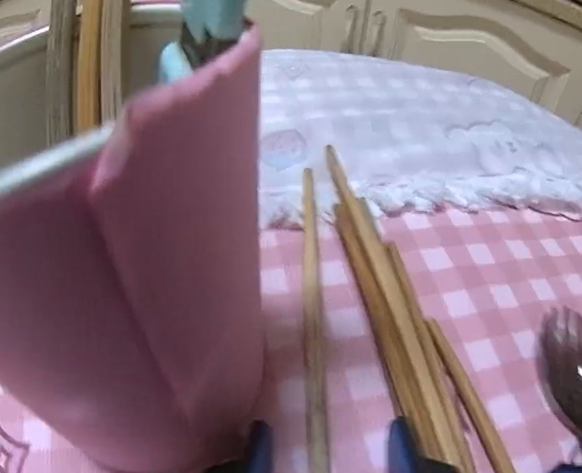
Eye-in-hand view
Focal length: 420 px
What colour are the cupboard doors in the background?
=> The cupboard doors are cream.
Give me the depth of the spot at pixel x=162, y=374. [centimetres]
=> 7.1 centimetres.
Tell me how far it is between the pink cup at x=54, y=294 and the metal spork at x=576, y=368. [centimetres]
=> 16.7 centimetres.
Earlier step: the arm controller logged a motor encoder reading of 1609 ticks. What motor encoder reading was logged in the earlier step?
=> The logged motor encoder reading was 1609 ticks.
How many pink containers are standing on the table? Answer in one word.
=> One
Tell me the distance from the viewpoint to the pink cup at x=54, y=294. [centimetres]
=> 4.8 centimetres.
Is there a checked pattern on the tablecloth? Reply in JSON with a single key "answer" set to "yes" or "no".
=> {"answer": "yes"}
